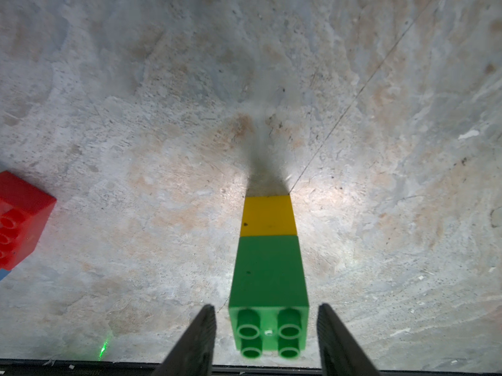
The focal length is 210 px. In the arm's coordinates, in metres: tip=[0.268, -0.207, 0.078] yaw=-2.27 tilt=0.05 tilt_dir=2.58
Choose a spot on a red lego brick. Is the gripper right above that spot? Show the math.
Red lego brick: pixel (19, 202)
Going straight down, the gripper lands at: (266, 311)
Gap right in the picture: about -0.155 m
Gap up in the picture: about 0.021 m
Picture right, in the arm's axes = (cos(yaw), sin(yaw)) = (cos(-2.27), sin(-2.27)) = (-0.644, -0.765)
Picture up, in the arm's axes = (-sin(yaw), cos(yaw)) = (0.765, -0.644)
Move = gap right * picture right + gap up * picture up = -0.155 * (-0.644, -0.765) + 0.021 * (0.765, -0.644) = (0.116, 0.105) m
Goal = tip + move = (0.268, -0.207) + (0.116, 0.105) = (0.384, -0.102) m
Length of the move = sqrt(0.116^2 + 0.105^2) = 0.156 m
Lined up (within 0.02 m)? 0.156 >= 0.02, so no
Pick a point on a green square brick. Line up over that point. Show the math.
Green square brick: pixel (268, 307)
Going straight down, the gripper lands at: (266, 311)
Gap right in the picture: about 0.001 m
Gap up in the picture: about 0.015 m
Picture right, in the arm's axes = (cos(yaw), sin(yaw)) = (cos(-2.27), sin(-2.27)) = (-0.644, -0.765)
Picture up, in the arm's axes = (-sin(yaw), cos(yaw)) = (0.765, -0.644)
Move = gap right * picture right + gap up * picture up = 0.001 * (-0.644, -0.765) + 0.015 * (0.765, -0.644) = (0.011, -0.010) m
Goal = tip + move = (0.268, -0.207) + (0.011, -0.010) = (0.279, -0.217) m
Length of the move = sqrt(0.011^2 + (-0.010)^2) = 0.015 m
Lined up to begin with (within 0.02 m)? 0.015 < 0.02, so yes
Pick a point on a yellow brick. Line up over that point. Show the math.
Yellow brick: pixel (268, 216)
Going straight down, the gripper lands at: (266, 311)
Gap right in the picture: about 0.002 m
Gap up in the picture: about 0.016 m
Picture right, in the arm's axes = (cos(yaw), sin(yaw)) = (cos(-2.27), sin(-2.27)) = (-0.644, -0.765)
Picture up, in the arm's axes = (-sin(yaw), cos(yaw)) = (0.765, -0.644)
Move = gap right * picture right + gap up * picture up = 0.002 * (-0.644, -0.765) + 0.016 * (0.765, -0.644) = (0.011, -0.012) m
Goal = tip + move = (0.268, -0.207) + (0.011, -0.012) = (0.279, -0.219) m
Length of the move = sqrt(0.011^2 + (-0.012)^2) = 0.016 m
Lined up to begin with (within 0.02 m)? 0.016 < 0.02, so yes
